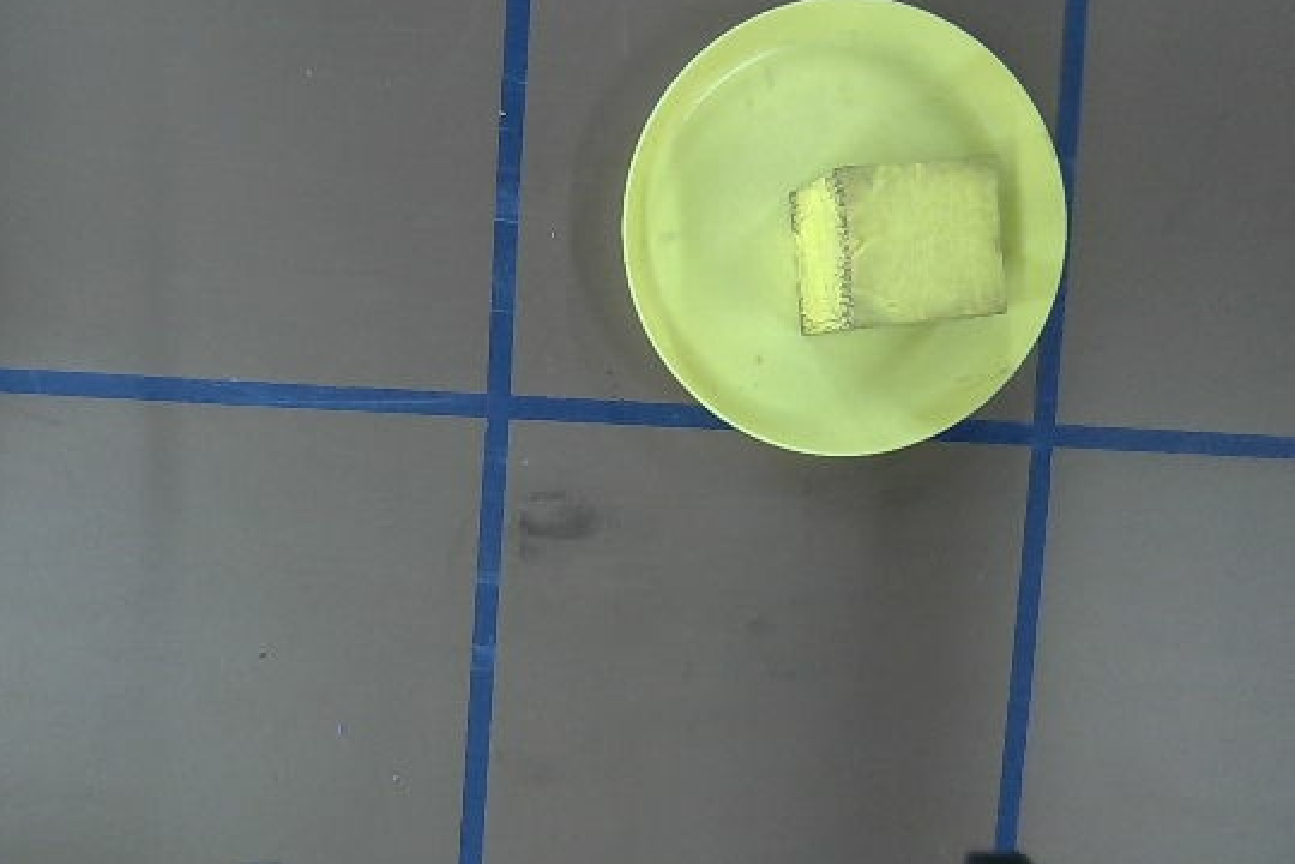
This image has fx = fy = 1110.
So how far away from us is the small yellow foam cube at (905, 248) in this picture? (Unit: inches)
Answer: 16.1
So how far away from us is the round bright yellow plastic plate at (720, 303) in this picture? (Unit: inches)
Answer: 18.3
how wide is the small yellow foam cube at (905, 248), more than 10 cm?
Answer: no
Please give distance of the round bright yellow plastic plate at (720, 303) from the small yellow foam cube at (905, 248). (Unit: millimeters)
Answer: 82
